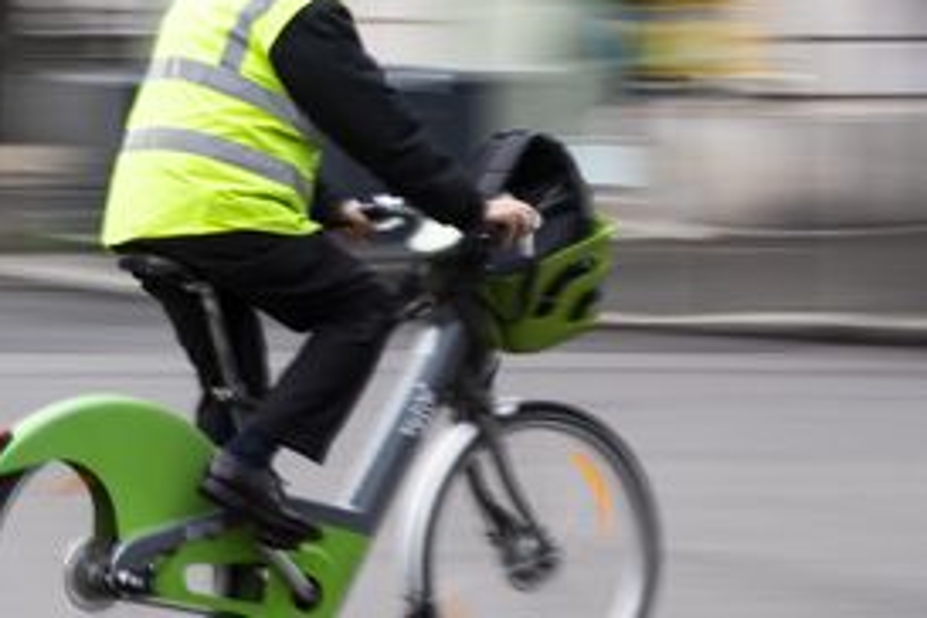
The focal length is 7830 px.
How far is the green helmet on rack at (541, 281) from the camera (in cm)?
1542.2
